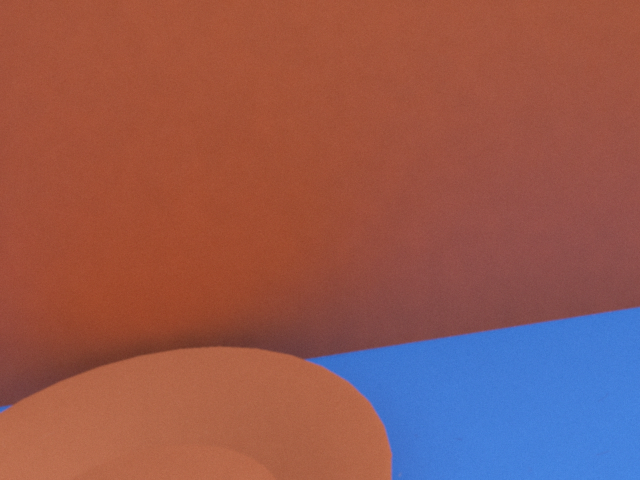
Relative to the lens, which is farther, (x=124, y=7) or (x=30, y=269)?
(x=30, y=269)

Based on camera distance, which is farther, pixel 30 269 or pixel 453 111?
pixel 30 269

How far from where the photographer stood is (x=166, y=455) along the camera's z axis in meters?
0.66

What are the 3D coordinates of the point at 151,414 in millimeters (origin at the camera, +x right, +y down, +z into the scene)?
(-63, 65, 676)

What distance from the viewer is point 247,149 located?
652 mm

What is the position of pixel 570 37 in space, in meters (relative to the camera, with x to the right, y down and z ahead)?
(0.086, -0.070, 0.621)

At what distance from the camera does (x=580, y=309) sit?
0.68 m

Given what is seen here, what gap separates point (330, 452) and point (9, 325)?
15.0 cm

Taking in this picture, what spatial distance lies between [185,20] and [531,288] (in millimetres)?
165

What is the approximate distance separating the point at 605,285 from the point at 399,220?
0.08m

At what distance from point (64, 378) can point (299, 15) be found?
7.29 inches

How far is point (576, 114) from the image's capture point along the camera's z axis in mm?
637

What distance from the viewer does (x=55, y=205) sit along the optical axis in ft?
2.20

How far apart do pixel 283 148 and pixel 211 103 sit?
0.03 m

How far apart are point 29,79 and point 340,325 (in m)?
0.15

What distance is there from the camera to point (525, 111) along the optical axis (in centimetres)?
63.7

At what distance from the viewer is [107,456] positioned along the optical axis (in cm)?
66.9

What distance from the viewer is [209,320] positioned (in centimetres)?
69.4

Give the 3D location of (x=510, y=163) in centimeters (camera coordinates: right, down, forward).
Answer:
(6.8, -2.7, 64.9)

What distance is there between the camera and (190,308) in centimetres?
69.1
